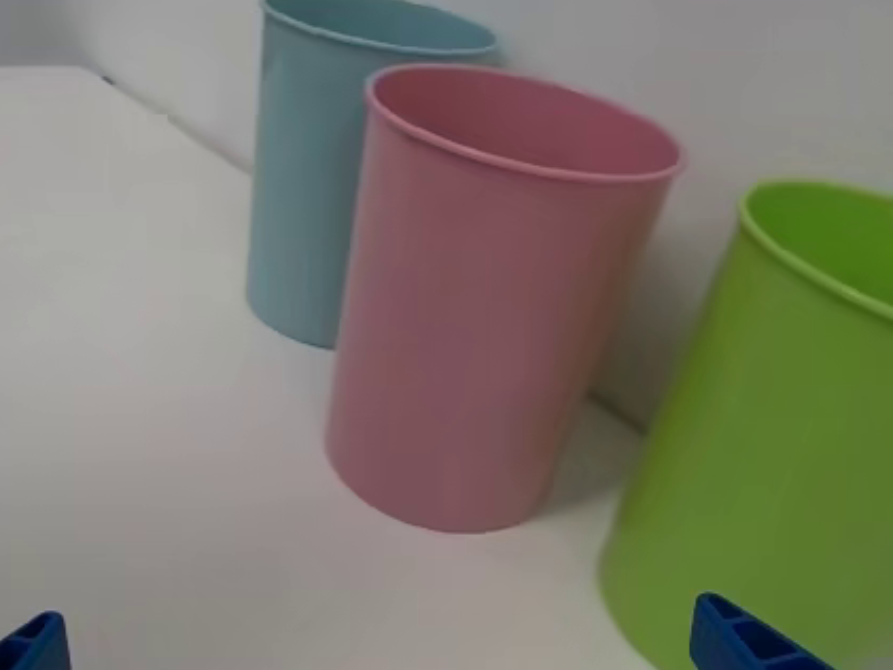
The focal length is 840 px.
Confirm or deny: the pink bin at column 488, row 261 is wider than 8 cm. Answer: Yes.
Which object, the light blue bin at column 314, row 62 or the pink bin at column 488, row 261, has more distance to the camera? Answer: The light blue bin.
Compute the norm of the vector from the pink bin at column 488, row 261 to the light blue bin at column 314, row 62. Answer: 21 cm.
